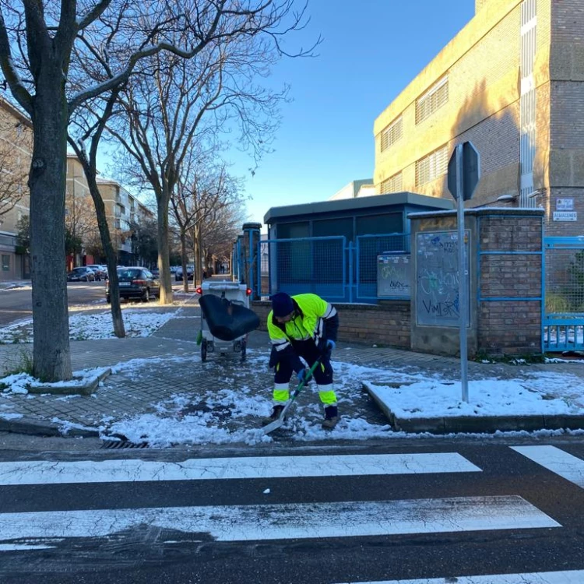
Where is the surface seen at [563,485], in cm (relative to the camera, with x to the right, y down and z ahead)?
(216, 154, 385)

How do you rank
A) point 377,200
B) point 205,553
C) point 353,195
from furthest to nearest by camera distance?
point 353,195, point 377,200, point 205,553

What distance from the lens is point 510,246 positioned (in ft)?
27.0

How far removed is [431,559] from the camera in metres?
2.85

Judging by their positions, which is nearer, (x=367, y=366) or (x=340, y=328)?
(x=367, y=366)

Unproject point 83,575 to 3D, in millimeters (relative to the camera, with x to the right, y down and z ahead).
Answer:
(-1170, 1590, 2717)

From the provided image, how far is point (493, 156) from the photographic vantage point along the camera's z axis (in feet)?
60.3

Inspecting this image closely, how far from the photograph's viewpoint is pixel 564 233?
49.3 feet

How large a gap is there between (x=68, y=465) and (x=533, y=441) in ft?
14.8

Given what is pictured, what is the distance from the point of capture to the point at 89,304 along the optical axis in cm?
2181

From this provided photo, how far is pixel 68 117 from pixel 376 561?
6747mm

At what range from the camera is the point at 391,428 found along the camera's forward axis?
5.27 m

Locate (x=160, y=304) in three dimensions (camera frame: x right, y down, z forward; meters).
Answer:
(-5.50, 0.50, 20.16)

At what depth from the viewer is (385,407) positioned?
559cm

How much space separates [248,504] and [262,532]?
0.43m

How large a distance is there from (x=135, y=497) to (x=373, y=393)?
3.35m

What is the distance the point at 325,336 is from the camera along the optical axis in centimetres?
522

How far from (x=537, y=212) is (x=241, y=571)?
25.2ft

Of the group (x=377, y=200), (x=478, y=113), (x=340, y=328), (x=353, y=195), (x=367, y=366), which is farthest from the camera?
(x=353, y=195)

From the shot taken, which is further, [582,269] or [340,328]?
[340,328]

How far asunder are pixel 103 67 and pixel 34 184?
224 inches

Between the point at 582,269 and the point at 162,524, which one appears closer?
the point at 162,524

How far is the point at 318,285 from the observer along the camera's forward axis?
11.3 meters
